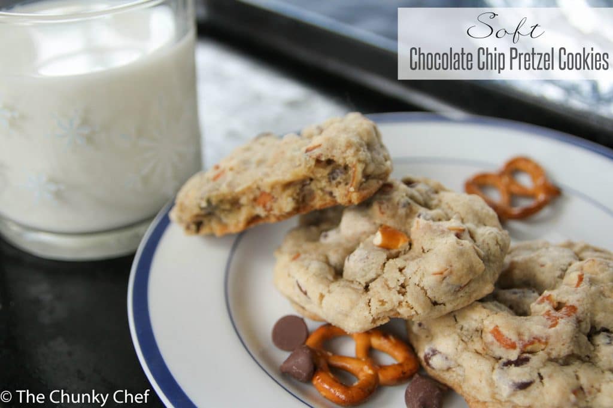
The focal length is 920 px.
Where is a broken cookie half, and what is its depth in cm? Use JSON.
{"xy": [286, 177], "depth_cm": 29.2}
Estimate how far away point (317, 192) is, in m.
0.296
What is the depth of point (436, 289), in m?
0.265
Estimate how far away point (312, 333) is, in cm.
30.1
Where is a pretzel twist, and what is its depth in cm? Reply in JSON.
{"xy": [358, 364], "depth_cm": 28.6}
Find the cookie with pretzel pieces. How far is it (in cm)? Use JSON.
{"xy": [392, 256], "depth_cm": 28.2}
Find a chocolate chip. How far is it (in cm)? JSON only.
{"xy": [424, 393], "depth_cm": 27.2}
